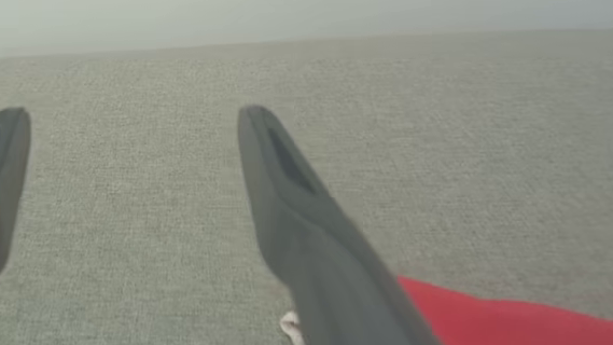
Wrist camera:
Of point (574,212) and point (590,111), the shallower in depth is point (574,212).
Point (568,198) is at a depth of 0.309 meters.
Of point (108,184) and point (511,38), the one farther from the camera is point (511,38).
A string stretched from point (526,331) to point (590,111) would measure 0.187 meters.
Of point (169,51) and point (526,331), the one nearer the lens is point (526,331).
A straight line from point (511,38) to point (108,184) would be 0.343 meters long.
